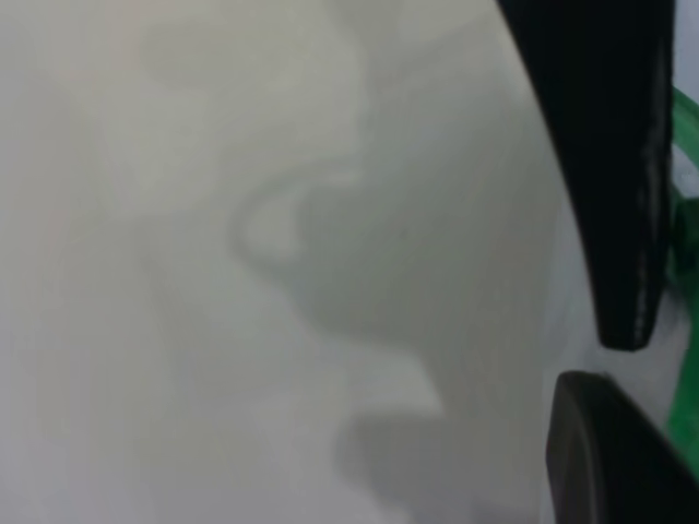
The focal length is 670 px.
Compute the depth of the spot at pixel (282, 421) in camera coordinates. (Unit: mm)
Depth: 282 mm.
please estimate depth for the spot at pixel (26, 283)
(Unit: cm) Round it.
Roughly 31 cm.
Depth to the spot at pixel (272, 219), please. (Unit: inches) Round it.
It's 12 in away.
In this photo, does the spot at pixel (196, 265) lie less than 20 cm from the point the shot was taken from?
No
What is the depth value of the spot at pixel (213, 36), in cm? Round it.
It's 34 cm away.
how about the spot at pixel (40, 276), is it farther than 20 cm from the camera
Yes
